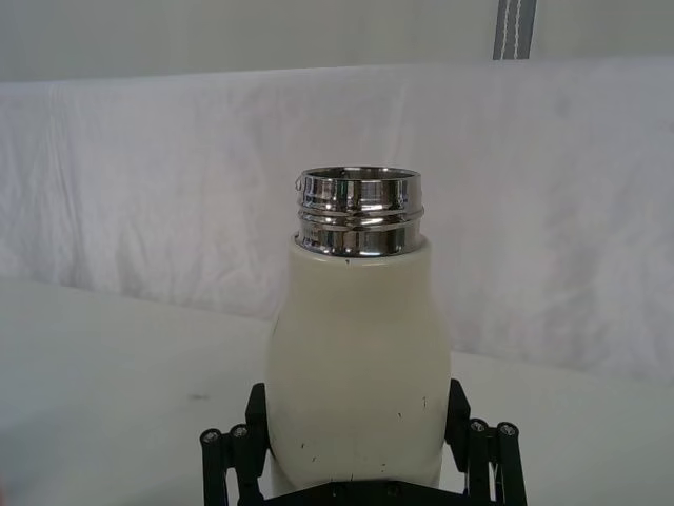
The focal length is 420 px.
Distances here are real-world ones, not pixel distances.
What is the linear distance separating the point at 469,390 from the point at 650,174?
284 mm

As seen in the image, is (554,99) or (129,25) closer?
(554,99)

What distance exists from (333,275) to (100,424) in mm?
332

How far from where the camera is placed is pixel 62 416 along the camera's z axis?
1.169ft

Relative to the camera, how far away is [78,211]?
2.229 feet

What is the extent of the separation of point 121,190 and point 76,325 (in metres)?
0.223

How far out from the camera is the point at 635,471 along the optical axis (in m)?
0.297

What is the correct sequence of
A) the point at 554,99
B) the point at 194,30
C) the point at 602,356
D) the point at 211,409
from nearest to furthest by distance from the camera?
the point at 211,409 → the point at 554,99 → the point at 602,356 → the point at 194,30

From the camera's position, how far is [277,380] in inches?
5.48

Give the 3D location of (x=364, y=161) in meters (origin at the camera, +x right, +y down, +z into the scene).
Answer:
(0.028, -0.117, 0.499)

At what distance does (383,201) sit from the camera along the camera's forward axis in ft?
0.393

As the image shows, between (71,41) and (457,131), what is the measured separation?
34.89 inches

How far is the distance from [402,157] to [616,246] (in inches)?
9.86

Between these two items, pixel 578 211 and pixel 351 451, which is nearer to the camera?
pixel 351 451

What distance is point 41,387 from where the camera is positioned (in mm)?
396

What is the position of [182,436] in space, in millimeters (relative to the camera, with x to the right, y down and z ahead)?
(-129, 144, 334)

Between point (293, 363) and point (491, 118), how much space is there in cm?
40.3

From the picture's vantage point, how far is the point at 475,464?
0.140m

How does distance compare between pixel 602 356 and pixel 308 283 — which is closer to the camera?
pixel 308 283

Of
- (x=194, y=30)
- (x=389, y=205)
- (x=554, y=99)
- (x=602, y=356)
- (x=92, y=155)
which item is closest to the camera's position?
(x=389, y=205)

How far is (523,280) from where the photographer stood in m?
0.483

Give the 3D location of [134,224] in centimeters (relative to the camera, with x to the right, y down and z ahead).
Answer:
(-32.6, -5.6, 64.8)

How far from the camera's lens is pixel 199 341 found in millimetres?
483
